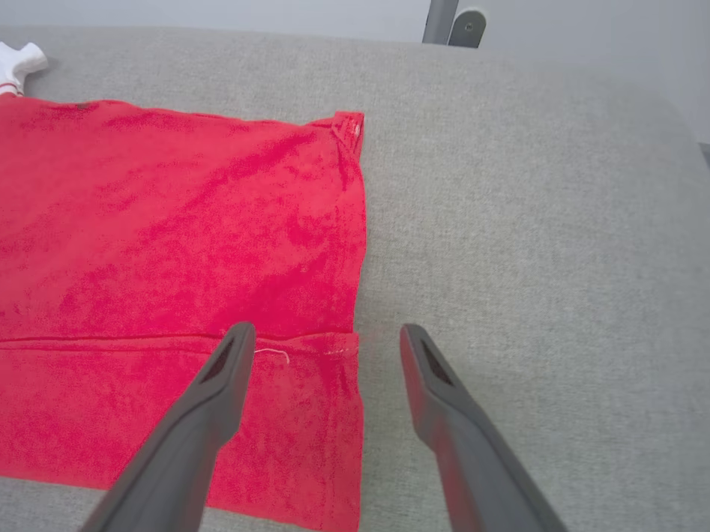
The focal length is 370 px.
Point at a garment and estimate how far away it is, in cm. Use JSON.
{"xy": [74, 231], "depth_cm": 23.1}
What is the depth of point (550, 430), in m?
0.194
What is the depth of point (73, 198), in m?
0.241
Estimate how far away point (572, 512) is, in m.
0.181
